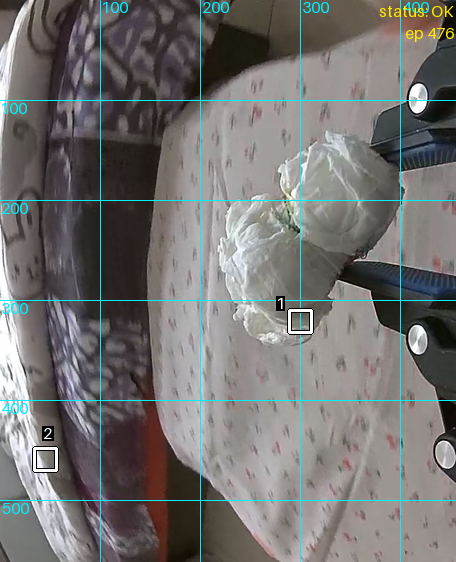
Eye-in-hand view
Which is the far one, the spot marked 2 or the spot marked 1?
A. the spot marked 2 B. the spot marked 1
A
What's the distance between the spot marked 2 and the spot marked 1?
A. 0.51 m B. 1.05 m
B
